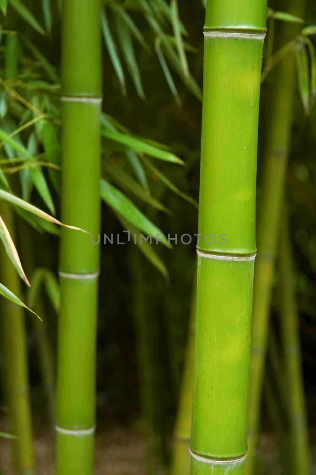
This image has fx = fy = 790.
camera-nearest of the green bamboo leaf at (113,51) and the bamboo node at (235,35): The bamboo node
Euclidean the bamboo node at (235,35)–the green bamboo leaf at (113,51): 28 centimetres
